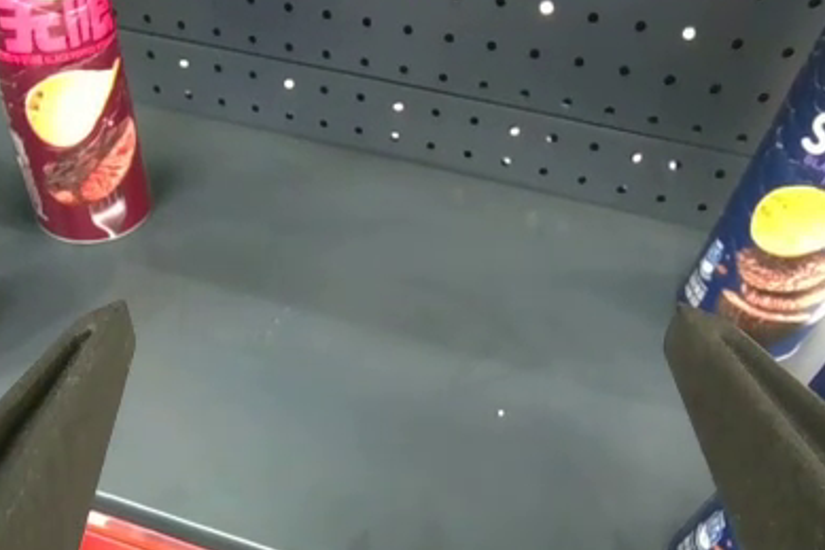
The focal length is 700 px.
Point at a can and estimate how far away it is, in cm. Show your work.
Location: (45, 13)
Opposite edges: (7, 111), (126, 87)
Size in pixels = sqrt((126 - 7)**2 + (111 - 87)**2) = 121 px
Real size ~ 5.6 cm
Distance = focal length * real size / size in pixels = 700 * 5.6 / 121 = 32.4 cm
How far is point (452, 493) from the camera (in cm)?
29.4
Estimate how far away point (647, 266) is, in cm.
40.4
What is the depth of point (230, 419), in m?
0.314
